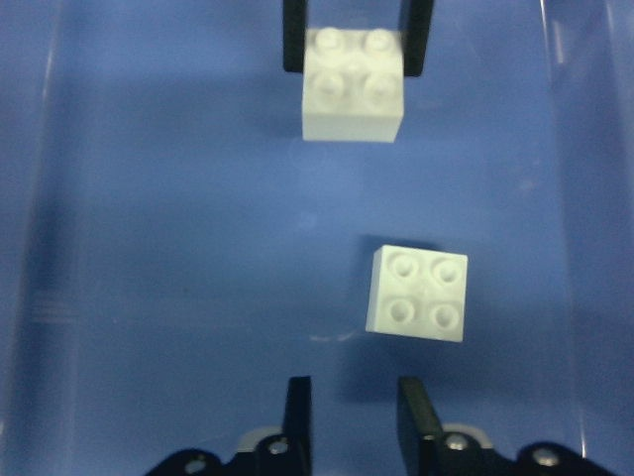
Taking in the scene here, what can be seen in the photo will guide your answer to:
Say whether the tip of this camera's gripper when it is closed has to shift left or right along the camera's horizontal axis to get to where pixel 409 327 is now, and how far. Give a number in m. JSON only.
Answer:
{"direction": "right", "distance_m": 0.018}

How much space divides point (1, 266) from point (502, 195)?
0.633 ft

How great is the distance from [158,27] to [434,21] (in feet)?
0.38

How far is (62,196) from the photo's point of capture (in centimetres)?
17.2

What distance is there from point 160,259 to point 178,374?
1.67 inches

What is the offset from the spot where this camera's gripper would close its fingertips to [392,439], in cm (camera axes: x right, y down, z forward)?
(1.4, 1.5, 0.6)

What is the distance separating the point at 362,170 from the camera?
7.24 inches

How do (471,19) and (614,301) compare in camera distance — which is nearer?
(614,301)

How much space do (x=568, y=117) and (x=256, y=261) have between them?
139 millimetres

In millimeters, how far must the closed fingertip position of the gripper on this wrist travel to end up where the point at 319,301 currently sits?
38

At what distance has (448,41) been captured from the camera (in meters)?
0.20

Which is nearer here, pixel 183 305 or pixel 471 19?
pixel 183 305

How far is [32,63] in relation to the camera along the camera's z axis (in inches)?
7.08

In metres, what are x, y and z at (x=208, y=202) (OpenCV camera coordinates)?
(-0.043, -0.013, 0.176)

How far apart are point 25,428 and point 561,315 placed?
0.20m

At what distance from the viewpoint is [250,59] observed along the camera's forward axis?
0.619ft

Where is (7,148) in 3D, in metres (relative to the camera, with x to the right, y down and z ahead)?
(-0.119, -0.034, 0.173)

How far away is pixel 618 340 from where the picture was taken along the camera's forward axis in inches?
6.24

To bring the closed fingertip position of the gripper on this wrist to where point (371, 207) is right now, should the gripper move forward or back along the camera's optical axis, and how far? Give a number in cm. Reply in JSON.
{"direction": "forward", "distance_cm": 2.1}

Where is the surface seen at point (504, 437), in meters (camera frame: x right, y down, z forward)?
(0.068, 0.074, 0.170)

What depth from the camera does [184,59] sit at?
18.6 cm

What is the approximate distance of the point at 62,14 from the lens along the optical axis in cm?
18.5

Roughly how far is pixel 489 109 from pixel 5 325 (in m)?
0.20

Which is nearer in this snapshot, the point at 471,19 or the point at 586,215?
the point at 586,215

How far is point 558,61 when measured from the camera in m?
0.19
